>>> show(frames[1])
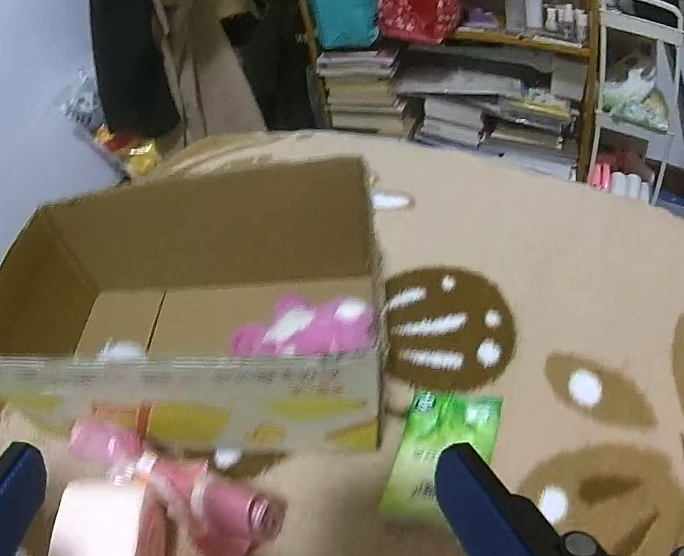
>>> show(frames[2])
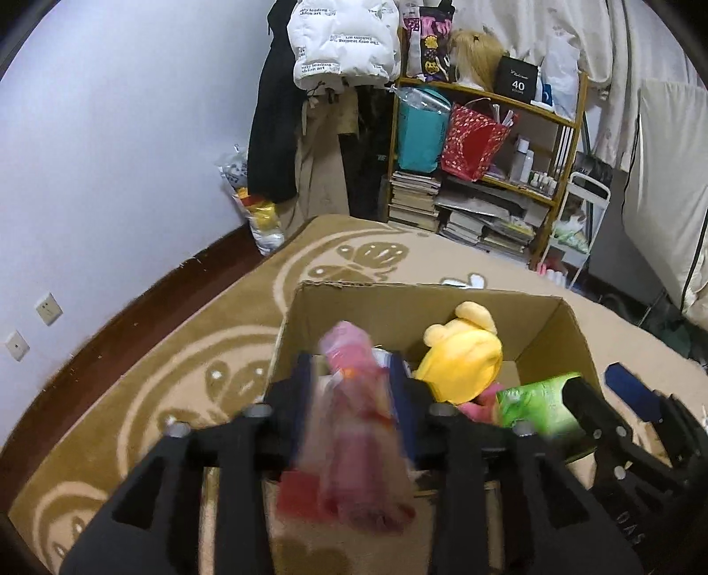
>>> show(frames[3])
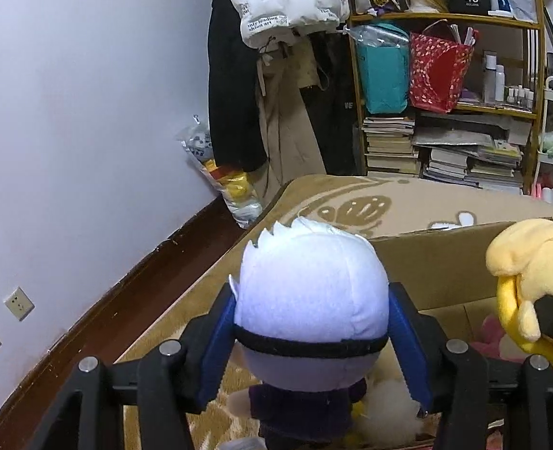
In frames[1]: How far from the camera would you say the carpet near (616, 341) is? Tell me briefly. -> Depth: 301 mm.
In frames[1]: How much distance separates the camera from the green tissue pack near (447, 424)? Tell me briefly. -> Estimated at 241 mm.
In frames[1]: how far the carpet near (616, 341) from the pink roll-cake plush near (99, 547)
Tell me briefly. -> Around 360 mm, point to point.
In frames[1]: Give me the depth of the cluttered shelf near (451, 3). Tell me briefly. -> 838 mm or so.
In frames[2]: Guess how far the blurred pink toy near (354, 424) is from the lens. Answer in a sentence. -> The camera is 96 mm from the blurred pink toy near (354, 424).
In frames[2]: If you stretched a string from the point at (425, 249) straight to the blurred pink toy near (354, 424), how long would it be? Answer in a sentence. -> The distance is about 412 mm.
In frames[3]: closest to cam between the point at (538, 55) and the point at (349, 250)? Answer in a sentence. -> It looks like the point at (349, 250) is nearer.
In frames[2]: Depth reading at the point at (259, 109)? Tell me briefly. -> 793 mm, roughly.
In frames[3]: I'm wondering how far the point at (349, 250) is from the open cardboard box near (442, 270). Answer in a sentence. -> My estimate is 169 mm.
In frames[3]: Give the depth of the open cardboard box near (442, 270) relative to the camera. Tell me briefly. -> Somewhere near 225 mm.
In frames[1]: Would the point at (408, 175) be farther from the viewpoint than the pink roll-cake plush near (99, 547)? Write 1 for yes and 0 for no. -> 1
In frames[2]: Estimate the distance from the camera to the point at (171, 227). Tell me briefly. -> Somewhere near 877 mm.
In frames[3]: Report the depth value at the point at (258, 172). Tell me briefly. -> Estimated at 1117 mm.
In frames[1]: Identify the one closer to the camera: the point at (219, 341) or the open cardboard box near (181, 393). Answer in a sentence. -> Pretty sure it's the open cardboard box near (181, 393).
